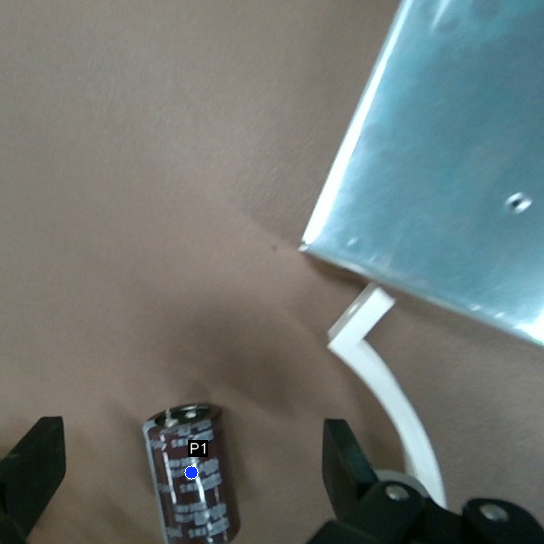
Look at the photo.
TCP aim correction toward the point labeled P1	0.1 centimeters to the left, then 0.9 centimeters down.
